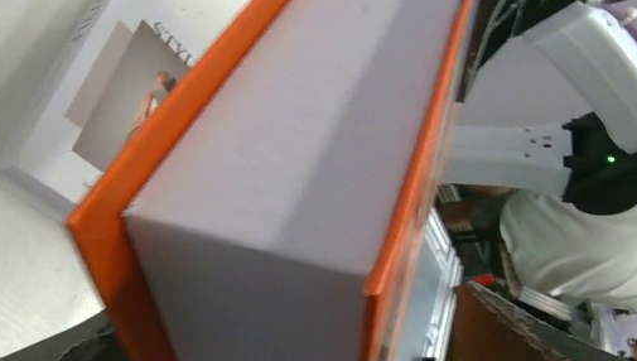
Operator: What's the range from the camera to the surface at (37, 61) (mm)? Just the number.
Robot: 442
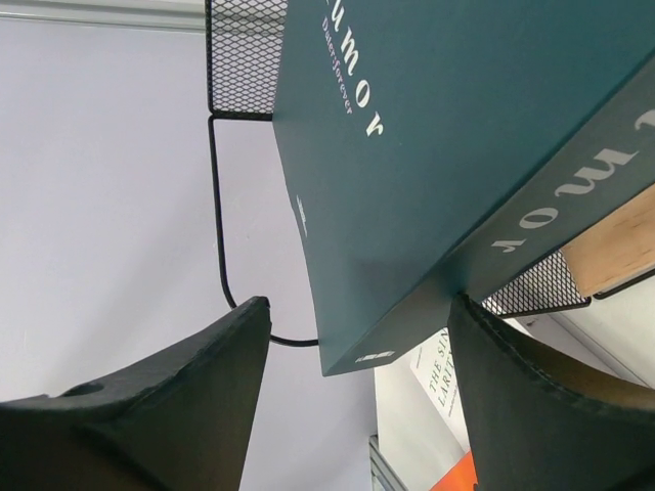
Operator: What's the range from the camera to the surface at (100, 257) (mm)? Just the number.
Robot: 653
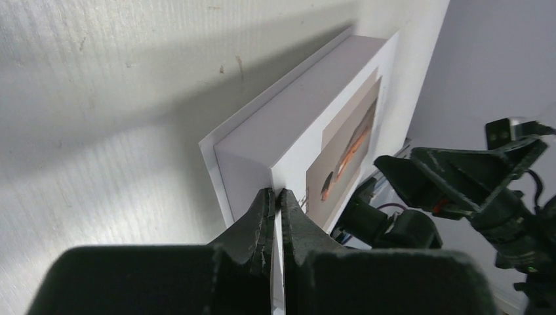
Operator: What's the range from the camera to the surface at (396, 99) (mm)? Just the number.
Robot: 478
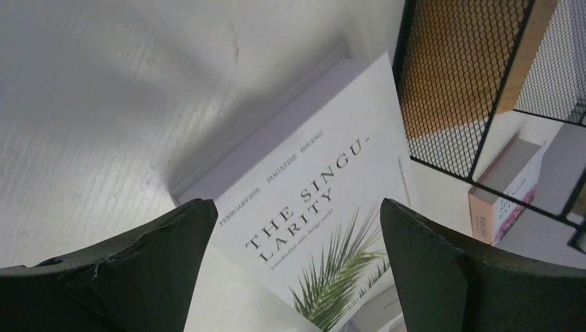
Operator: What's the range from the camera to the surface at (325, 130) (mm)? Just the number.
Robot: 205
